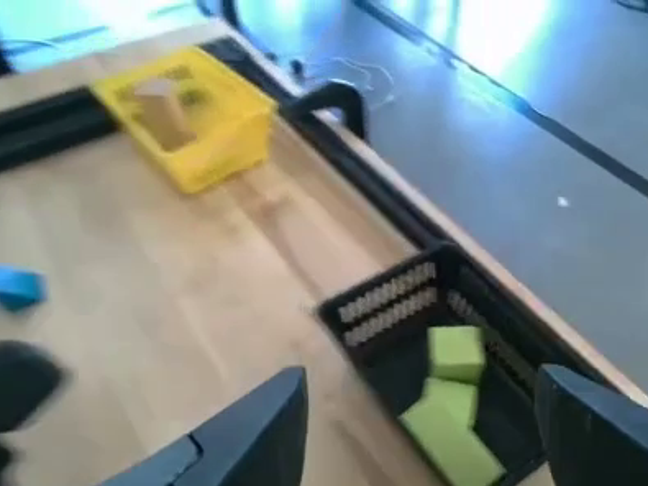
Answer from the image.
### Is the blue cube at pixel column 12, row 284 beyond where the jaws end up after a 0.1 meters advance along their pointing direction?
Yes

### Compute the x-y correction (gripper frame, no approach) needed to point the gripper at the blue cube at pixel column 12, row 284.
Left by 289 millimeters, down by 76 millimeters

